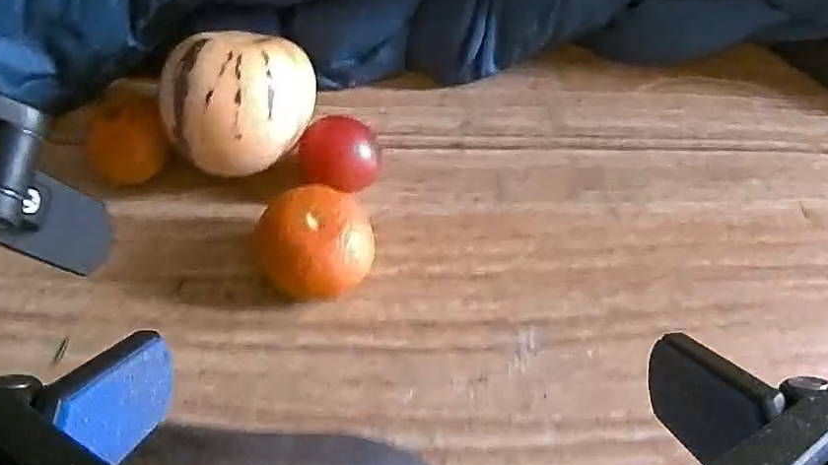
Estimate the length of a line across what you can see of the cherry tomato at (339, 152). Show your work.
Physical size ≈ 2.5 cm
Opposite edges: (299, 142), (379, 162)
Size in the image = √((379 − 299)² + (162 − 142)²) = 82 px
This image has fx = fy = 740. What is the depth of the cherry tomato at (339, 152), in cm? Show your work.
Depth = focal length × physical size ÷ size in the image = 740 × 2.5 ÷ 82 = 22.6 cm
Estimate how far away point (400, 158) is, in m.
0.242
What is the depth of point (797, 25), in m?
0.260
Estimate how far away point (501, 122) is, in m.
0.252
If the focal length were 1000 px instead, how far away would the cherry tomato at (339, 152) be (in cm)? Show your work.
Depth = focal length × physical size ÷ size in the image = 1000 × 2.5 ÷ 82 = 30.5 cm
